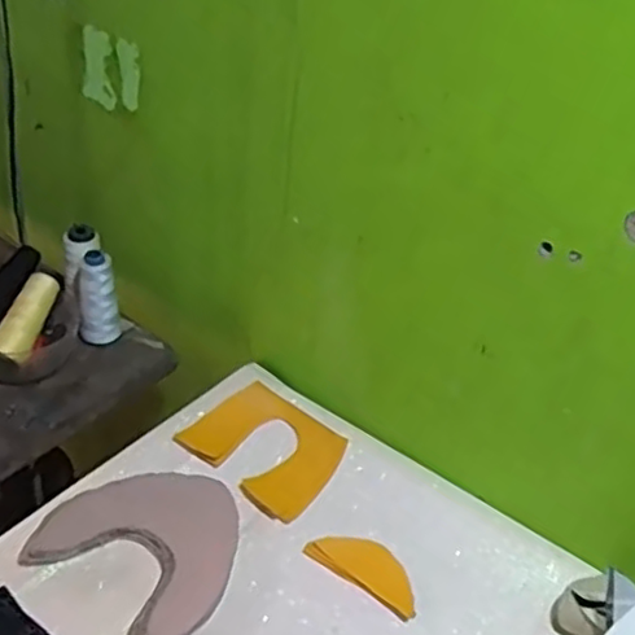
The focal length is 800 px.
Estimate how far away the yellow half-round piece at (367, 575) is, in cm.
73.0
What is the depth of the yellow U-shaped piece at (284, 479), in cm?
82.9
